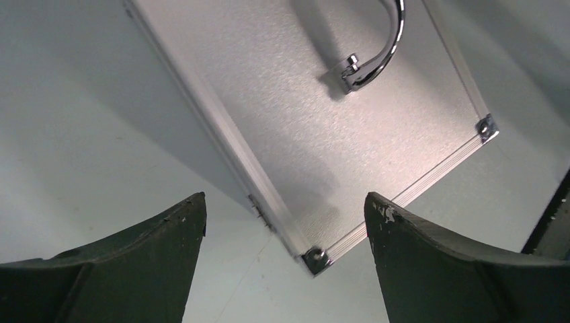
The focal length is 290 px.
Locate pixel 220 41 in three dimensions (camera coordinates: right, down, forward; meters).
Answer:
(-0.034, -0.062, 0.147)

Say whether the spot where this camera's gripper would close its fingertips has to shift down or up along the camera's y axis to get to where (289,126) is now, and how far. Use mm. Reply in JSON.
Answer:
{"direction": "up", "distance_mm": 38}

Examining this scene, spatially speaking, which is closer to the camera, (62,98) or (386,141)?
(386,141)

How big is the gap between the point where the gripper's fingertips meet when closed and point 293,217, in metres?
0.01

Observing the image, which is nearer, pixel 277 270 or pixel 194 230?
pixel 194 230

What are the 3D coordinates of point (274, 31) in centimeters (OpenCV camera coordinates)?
(-0.7, -7.0, 15.4)

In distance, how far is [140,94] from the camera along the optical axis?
0.28m

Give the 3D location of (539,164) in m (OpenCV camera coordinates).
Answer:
(0.365, 0.004, 0.414)

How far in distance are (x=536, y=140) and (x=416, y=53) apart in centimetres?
37.0

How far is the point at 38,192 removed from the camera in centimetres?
25.8

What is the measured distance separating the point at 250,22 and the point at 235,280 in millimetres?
252

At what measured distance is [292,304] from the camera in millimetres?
320

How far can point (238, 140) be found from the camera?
0.15 metres

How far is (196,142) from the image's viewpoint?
293 mm

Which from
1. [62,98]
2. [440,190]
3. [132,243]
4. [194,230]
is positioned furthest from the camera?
[440,190]

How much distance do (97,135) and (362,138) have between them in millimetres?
246

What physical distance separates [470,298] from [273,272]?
0.27 m

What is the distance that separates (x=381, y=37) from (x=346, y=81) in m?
0.04

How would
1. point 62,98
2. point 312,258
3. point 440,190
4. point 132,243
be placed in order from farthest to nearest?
point 440,190 → point 62,98 → point 312,258 → point 132,243

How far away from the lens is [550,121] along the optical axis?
1.376ft

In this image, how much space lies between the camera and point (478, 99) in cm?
18.8

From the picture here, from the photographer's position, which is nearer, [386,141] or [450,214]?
[386,141]

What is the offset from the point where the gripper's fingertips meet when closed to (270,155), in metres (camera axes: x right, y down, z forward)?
(-0.007, -0.023, 0.003)

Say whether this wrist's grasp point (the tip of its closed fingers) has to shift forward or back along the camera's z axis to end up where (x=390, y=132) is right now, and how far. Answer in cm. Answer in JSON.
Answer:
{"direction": "forward", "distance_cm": 2.1}

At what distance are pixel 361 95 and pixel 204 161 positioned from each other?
185 mm

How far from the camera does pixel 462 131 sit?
186 millimetres

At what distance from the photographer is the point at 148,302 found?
8.8 centimetres
